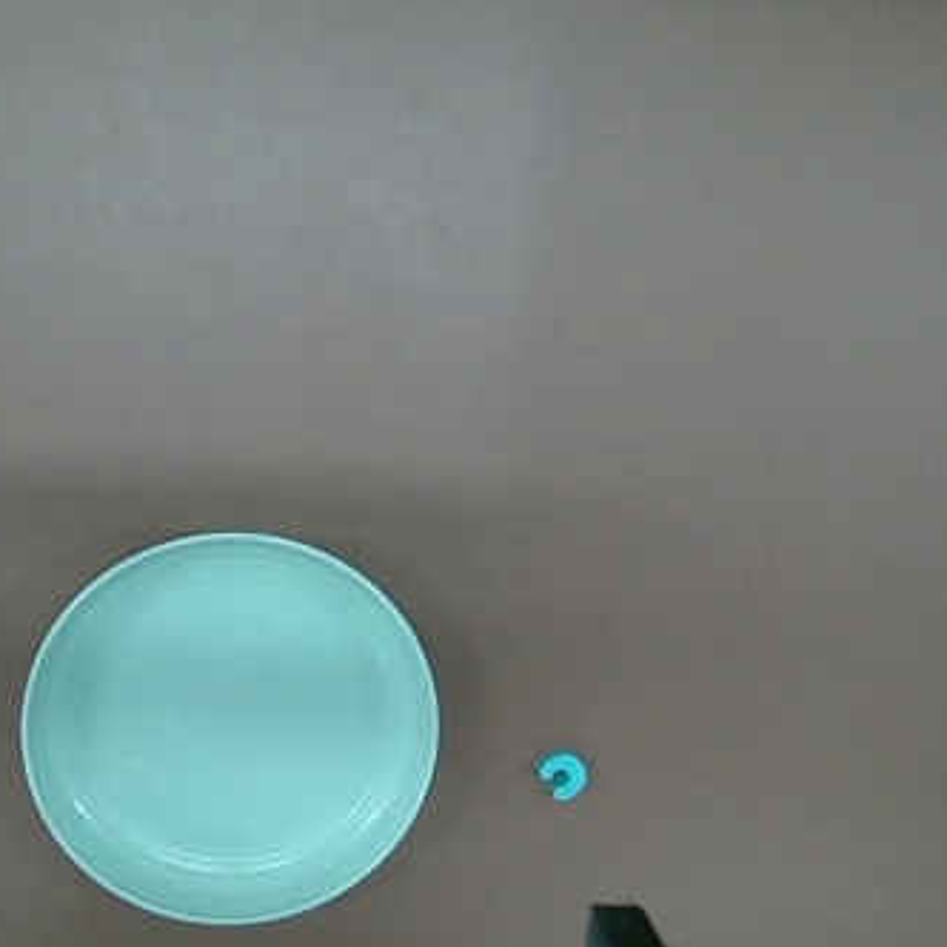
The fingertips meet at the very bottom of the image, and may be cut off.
Q1. Is the plate @ <232, 705> still farther away than 9.1 in along the line the tool tip is pointing?
a: No
b: Yes
A1. b

Q2. How far left/right must the TCP travel to sit in line with the plate @ <232, 705>?
a: 1.6 in left
b: 1.6 in right
A2. a

